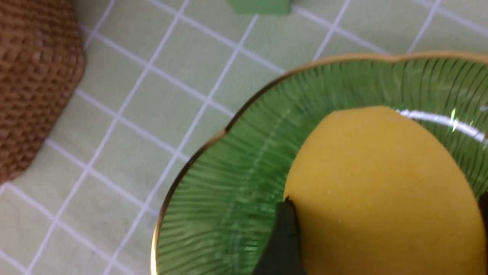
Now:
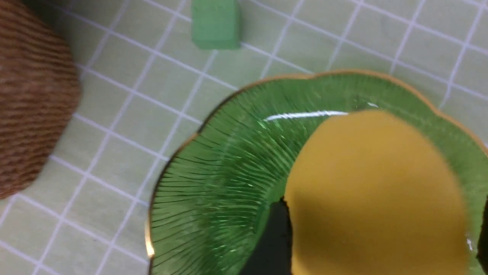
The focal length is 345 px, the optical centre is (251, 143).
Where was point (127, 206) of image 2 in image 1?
[134, 214]
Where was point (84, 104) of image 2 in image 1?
[88, 79]
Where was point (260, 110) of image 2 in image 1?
[313, 103]
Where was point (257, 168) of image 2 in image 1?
hidden
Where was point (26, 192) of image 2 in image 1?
[17, 183]
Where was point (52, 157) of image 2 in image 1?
[48, 142]
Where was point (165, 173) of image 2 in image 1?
[180, 181]
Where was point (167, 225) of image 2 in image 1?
[179, 250]
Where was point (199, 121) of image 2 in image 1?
[230, 112]
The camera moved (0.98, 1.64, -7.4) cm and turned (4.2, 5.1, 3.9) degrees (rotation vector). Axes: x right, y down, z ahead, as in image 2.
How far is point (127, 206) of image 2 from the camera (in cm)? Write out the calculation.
Same point in image 1: (134, 214)
Lens distortion: small
Without the rotation = (134, 214) rotated by (-4.2, -5.1, -3.9) degrees = (102, 253)
Shift in y = 253 − 206 = 47 px
Pixels from centre = 253 − 143 = 110 px
Depth = (focal length × move down − pixels from centre × move ahead) ÷ shift = (345 × 1.64 − 110 × (-7.4)) ÷ 47 = (565.8 − (-814)) ÷ 47 = 1379.8 ÷ 47 = 29.4 cm
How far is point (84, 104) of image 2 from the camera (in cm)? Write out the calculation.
Same point in image 1: (88, 79)
Lens distortion: small
Without the rotation = (88, 79) rotated by (-4.2, -5.1, -3.9) degrees = (47, 115)
Shift in x = 47 − 84 = -37 px
Pixels from centre = 47 − 251 = -204 px
Depth = (focal length × move right − pixels from centre × move ahead) ÷ shift = (345 × 0.98 − (-204) × (-7.4)) ÷ (-37) = (338.1 − 1509.6) ÷ (-37) = -1171.5 ÷ (-37) = 31.7 cm
